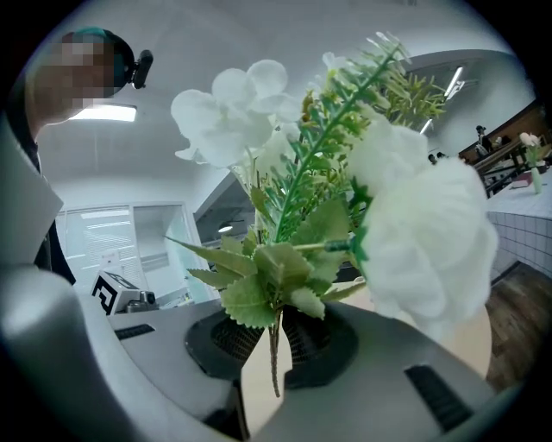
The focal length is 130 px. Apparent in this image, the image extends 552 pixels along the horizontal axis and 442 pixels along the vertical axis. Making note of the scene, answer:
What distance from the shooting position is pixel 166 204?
1.83 metres

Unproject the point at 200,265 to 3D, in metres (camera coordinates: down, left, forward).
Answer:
(0.727, 1.279, 1.974)

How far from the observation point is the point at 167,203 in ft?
6.09

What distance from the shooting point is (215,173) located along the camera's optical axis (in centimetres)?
180.0

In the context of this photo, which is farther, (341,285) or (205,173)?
(205,173)

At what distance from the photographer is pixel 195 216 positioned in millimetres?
2350

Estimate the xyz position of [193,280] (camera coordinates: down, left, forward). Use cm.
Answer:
(113.9, 160.6, 217.2)

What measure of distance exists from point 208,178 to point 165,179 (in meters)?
0.93

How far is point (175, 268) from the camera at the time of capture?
9.042 ft

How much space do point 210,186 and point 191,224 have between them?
0.79 m

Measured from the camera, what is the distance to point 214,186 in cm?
181.8

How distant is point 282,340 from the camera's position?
13.49 inches

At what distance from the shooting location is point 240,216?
4.78 meters

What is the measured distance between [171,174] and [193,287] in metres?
2.28

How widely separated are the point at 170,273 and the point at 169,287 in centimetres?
39.0

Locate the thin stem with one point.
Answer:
(274, 355)
